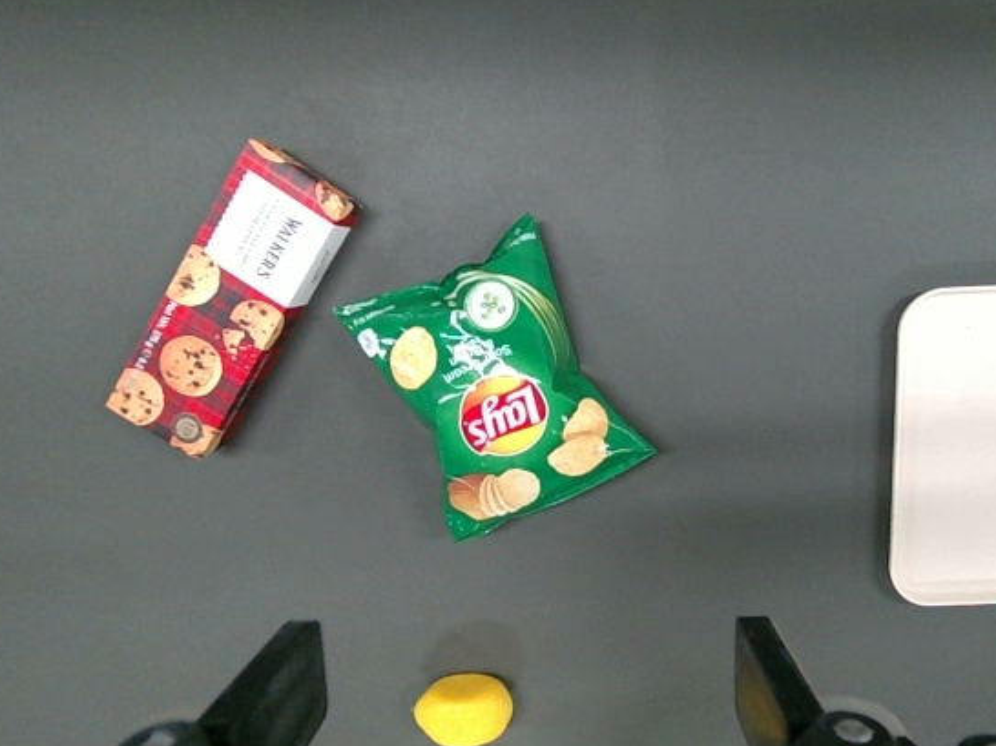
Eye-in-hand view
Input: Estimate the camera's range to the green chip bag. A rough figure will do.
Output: About 49 cm.
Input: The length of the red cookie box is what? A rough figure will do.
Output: About 22 cm.
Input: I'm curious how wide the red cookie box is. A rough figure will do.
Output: About 8 cm.
